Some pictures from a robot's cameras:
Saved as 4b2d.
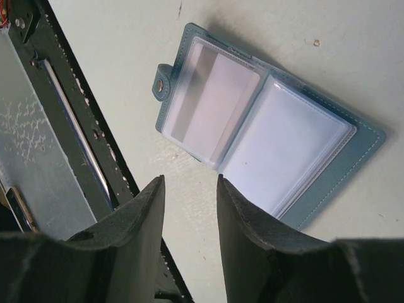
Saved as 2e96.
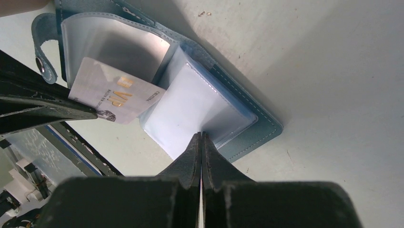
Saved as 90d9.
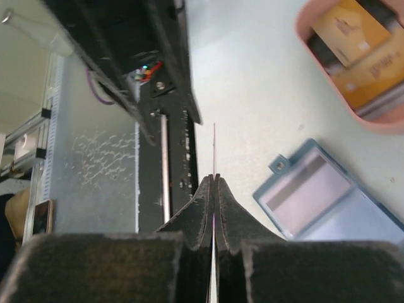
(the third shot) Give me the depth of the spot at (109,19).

Approximately 0.198 metres.

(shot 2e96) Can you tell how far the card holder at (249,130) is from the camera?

About 0.133 metres.

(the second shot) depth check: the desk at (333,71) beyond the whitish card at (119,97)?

No.

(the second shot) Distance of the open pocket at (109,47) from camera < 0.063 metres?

No.

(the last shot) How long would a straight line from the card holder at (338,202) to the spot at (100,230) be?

Just about 0.440 metres.

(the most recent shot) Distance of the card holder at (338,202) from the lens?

Its depth is about 0.280 metres.

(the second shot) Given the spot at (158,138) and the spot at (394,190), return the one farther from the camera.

Looks like the spot at (158,138).

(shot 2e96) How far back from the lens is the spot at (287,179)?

The spot at (287,179) sits about 0.148 metres away.

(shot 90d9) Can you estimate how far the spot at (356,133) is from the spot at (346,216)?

I'd say 0.094 metres.

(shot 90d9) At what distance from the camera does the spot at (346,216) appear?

That's 0.271 metres.

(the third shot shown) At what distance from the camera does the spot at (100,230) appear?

0.539 metres.

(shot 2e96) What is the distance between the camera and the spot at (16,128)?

Depth: 0.166 metres.

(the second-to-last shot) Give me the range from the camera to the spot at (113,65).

Around 0.131 metres.

